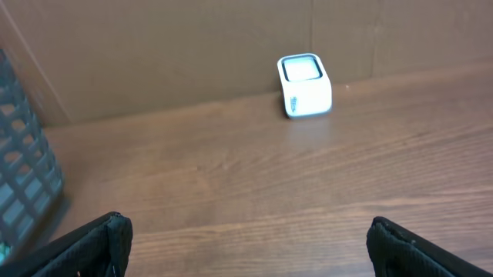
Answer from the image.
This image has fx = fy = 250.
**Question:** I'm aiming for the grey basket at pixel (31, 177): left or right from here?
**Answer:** left

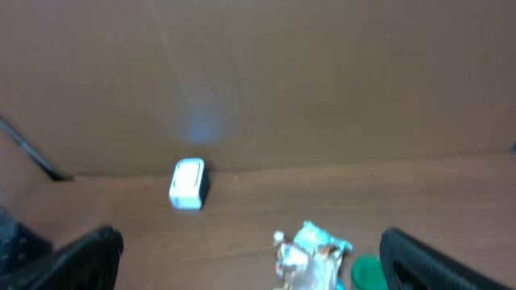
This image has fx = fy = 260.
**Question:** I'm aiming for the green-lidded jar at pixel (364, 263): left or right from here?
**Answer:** right

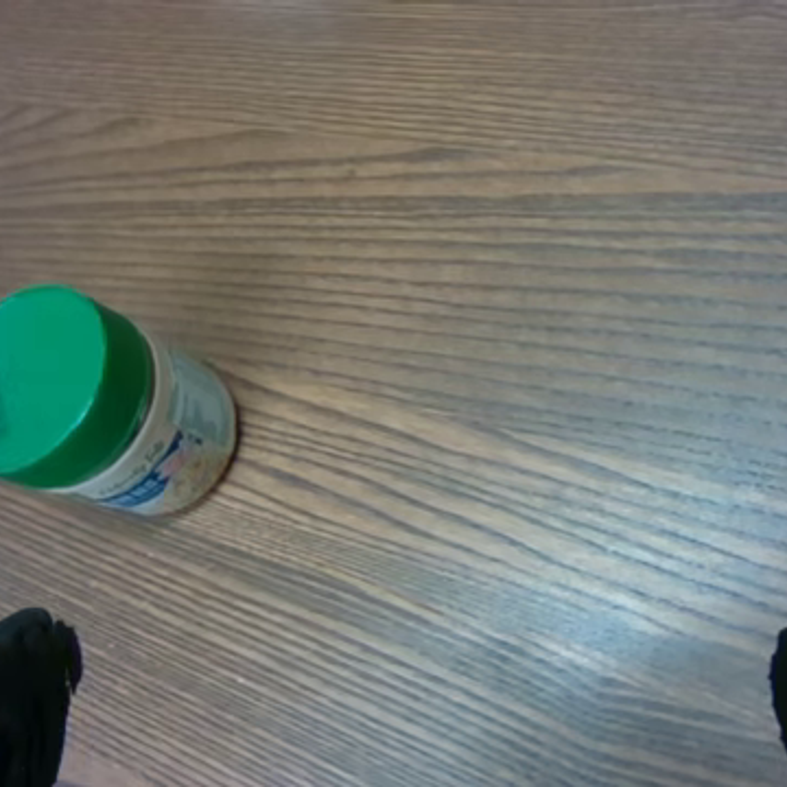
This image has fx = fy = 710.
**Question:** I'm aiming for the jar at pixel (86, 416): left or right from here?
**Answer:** left

